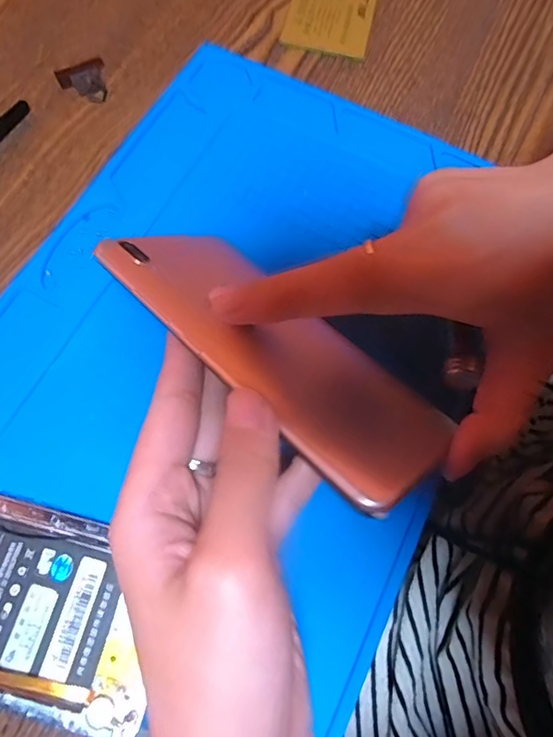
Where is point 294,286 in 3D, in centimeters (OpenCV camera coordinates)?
(0.5, -2.4, 14.4)

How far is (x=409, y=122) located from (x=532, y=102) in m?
0.082

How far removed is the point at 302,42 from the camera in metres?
0.310

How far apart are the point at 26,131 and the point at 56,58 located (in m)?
0.057

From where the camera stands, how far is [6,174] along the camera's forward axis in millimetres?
274

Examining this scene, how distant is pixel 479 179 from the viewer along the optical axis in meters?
0.174

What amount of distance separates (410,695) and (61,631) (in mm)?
334

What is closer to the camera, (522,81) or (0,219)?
(0,219)

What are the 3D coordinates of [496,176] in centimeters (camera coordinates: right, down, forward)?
(7.9, -6.9, 17.5)

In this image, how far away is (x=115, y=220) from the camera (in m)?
0.263

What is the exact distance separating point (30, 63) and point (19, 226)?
0.382 ft

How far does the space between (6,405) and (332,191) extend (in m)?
0.202

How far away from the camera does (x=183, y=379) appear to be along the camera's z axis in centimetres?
17.4

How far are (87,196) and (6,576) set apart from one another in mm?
191

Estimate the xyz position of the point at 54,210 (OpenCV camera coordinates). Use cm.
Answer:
(-12.1, -8.7, 26.7)

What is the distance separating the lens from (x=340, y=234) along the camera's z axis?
0.267 meters

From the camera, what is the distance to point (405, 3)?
1.073 ft

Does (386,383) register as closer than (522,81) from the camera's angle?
Yes

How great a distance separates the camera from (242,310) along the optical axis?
0.144 m

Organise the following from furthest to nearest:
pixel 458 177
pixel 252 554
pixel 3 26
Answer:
pixel 3 26 > pixel 458 177 > pixel 252 554

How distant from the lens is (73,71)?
0.297 metres

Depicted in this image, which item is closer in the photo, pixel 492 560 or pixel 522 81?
pixel 522 81

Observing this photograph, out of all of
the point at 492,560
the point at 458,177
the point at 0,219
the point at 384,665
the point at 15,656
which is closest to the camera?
the point at 458,177
